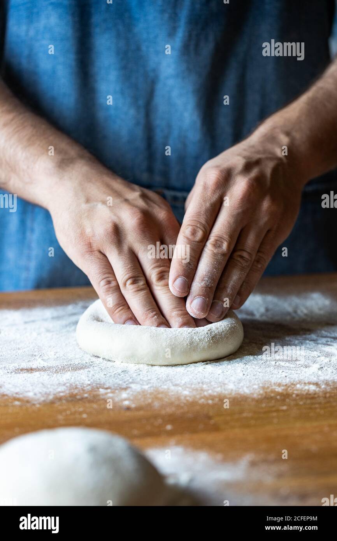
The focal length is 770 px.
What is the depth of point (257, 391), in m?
0.711
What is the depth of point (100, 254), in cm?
83.5
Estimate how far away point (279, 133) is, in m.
0.934
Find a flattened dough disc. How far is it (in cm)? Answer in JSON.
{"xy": [156, 340], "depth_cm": 76.3}
